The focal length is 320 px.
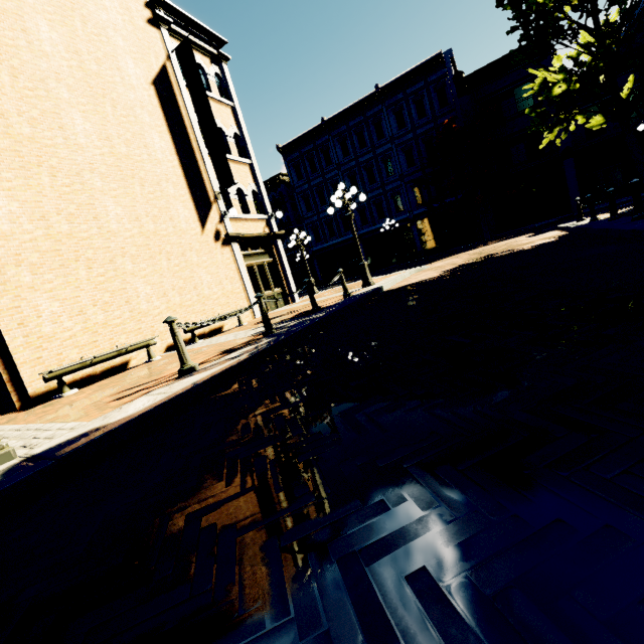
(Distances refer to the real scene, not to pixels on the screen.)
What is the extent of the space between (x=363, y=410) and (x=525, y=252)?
8.77 m

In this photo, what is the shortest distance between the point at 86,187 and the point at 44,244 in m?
1.99

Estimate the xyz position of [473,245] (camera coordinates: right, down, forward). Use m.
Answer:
(10.26, -5.21, 21.81)

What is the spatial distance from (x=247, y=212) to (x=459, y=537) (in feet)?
47.9

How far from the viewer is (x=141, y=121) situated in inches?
401

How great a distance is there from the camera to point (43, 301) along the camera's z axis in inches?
285

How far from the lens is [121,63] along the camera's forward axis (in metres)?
9.95

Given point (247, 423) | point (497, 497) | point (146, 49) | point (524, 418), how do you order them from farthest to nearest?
point (146, 49) → point (247, 423) → point (524, 418) → point (497, 497)

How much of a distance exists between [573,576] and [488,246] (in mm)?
18395

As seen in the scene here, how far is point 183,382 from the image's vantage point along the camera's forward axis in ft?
13.7

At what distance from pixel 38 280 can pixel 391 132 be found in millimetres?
26253

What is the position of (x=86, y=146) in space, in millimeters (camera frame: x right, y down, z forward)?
(-6321, -4703, 8625)

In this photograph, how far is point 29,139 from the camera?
758cm

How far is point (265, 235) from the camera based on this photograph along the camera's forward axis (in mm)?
14438

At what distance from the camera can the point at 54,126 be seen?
8.08 m

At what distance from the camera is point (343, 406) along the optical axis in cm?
233

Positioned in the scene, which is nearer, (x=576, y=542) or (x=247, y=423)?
(x=576, y=542)

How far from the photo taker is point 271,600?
1.03 m

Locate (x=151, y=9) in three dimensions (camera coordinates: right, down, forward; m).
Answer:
(-6.00, -11.00, 11.34)

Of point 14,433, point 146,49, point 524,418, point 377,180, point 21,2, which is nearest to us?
point 524,418

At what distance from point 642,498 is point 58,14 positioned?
14175 millimetres

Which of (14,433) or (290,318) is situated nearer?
(14,433)

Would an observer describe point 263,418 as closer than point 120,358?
Yes
